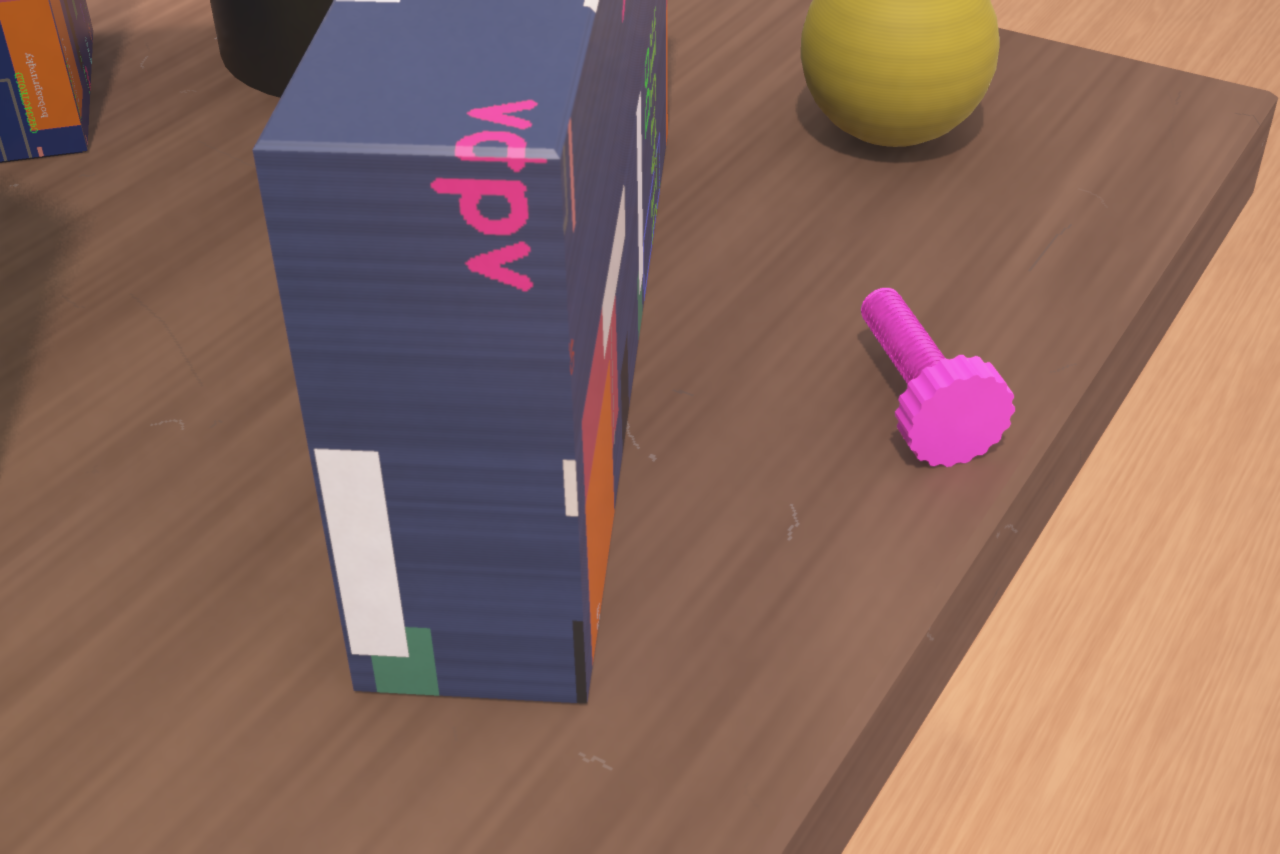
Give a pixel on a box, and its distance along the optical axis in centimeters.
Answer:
[468,321], 19.0 centimeters

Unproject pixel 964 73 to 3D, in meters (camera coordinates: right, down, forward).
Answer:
(0.068, -0.074, 0.333)

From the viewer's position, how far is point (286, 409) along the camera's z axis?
28.7 cm

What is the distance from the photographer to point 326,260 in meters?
0.19

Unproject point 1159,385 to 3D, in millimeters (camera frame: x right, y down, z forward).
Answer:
(462, -37, 1421)

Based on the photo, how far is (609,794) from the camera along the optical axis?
0.22 metres

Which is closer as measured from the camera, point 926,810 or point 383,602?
point 383,602

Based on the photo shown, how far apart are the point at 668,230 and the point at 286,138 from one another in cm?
16.1

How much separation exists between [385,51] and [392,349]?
0.119 ft

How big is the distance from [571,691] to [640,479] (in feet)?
0.17

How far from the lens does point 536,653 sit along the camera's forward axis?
0.23 m

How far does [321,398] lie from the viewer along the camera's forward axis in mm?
199

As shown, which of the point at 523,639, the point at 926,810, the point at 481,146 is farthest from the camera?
the point at 926,810

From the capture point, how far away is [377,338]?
7.57 inches

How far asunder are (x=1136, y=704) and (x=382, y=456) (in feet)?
3.37

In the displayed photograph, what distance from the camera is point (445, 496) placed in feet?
0.68

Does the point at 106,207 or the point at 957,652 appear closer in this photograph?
the point at 957,652

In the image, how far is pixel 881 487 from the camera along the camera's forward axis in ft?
0.88
